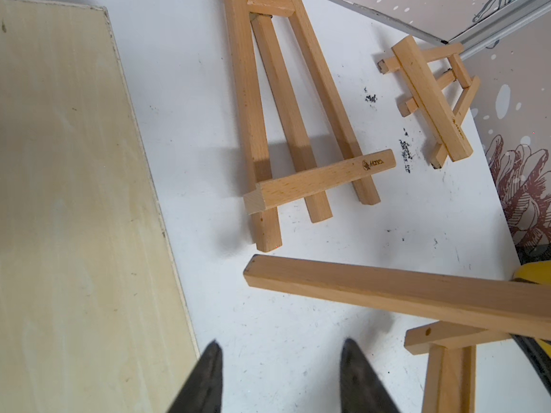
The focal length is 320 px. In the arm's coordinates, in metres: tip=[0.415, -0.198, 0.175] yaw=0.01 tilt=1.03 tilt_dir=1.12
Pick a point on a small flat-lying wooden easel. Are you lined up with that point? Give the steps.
Small flat-lying wooden easel: at (288, 110)
Spot straight below the gripper: (146, 338)
Error right in the image ≈ 0.109 m
Error up in the image ≈ 0.194 m
Image right, in the arm's axes = (cos(yaw), sin(yaw)) = (cos(0.01), sin(0.01)) = (1.000, 0.010)
Image up, in the arm's axes = (-sin(yaw), cos(yaw)) = (-0.010, 1.000)
Move = error right · image right + error up · image up = 0.109 · (1.000, 0.010) + 0.194 · (-0.010, 1.000) = (0.107, 0.195) m
New position = tip + move = (0.415, -0.198) + (0.107, 0.195) = (0.522, -0.003) m
Length of the move = √(0.107² + 0.195²) = 0.222 m
Lined up (within 0.02 m)? 0.222 ≥ 0.02, so no
